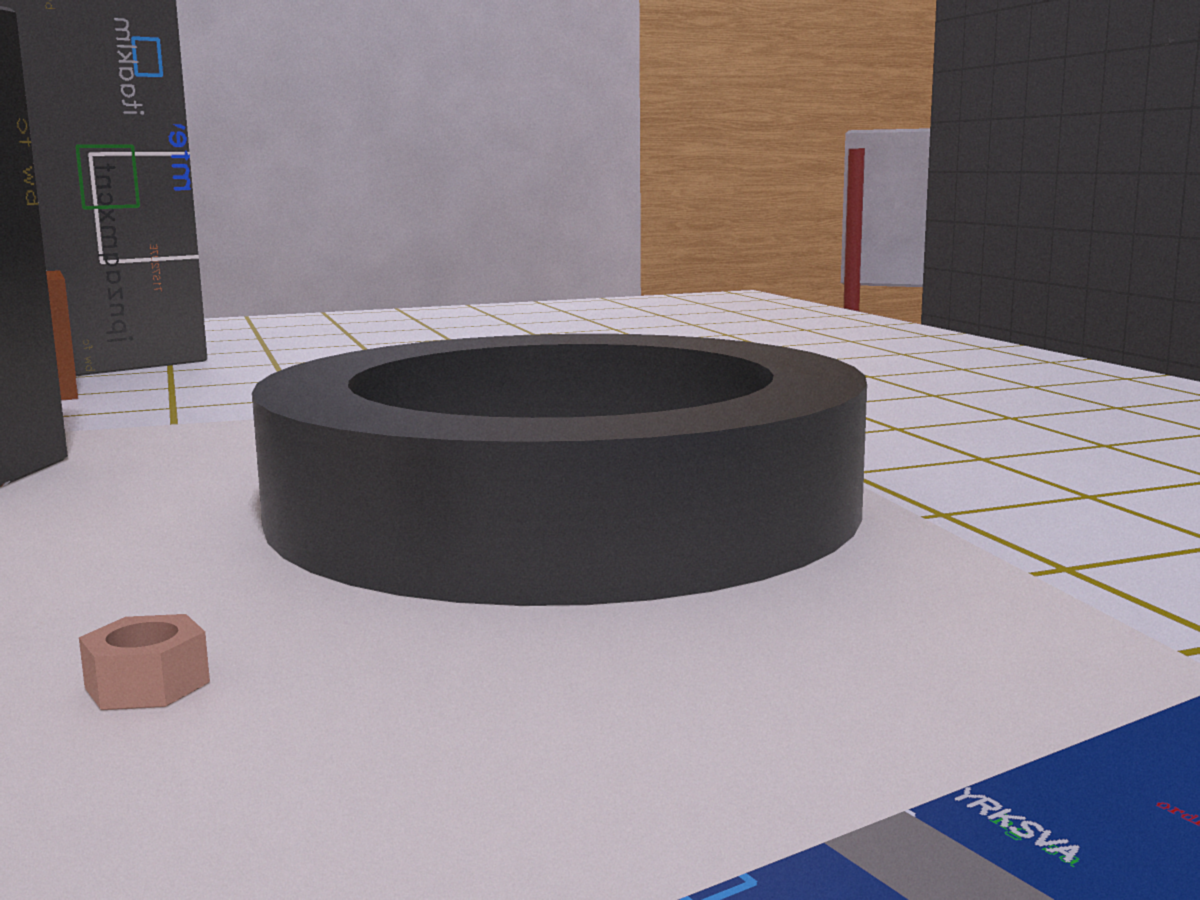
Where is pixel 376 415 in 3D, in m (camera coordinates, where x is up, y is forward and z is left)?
(0.005, 0.187, 0.034)

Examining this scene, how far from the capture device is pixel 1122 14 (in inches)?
19.85

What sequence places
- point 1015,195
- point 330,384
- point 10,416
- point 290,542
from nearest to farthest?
1. point 290,542
2. point 330,384
3. point 10,416
4. point 1015,195

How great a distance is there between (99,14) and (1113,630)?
33.9cm

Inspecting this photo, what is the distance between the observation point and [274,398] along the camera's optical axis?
201mm

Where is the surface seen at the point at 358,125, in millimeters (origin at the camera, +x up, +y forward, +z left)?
(188, 705, 140)

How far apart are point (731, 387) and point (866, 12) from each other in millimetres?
3127

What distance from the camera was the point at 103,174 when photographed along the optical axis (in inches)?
14.82

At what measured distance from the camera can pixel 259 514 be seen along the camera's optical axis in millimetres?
221

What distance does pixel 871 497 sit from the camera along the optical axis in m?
0.227

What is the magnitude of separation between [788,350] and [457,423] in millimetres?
89

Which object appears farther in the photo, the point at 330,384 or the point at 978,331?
the point at 978,331

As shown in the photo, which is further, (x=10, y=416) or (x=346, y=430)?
(x=10, y=416)

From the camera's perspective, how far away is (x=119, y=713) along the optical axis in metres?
0.141

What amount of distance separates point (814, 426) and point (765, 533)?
0.72 inches

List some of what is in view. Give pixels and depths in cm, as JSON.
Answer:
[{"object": "nut", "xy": [145, 666], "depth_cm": 14.1}]

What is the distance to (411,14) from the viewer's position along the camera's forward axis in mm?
702

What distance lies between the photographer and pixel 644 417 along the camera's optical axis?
183mm
